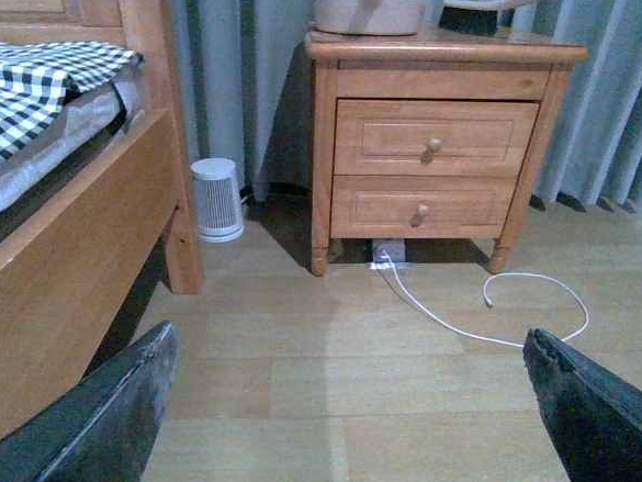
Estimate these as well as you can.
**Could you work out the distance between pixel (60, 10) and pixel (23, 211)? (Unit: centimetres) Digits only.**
40.1

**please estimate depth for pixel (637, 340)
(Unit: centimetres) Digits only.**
86.6

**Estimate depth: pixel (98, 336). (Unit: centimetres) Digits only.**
46.3

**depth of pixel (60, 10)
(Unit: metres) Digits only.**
0.622

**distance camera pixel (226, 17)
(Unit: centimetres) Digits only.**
103.3

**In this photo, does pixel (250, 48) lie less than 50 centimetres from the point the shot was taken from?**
Nope.

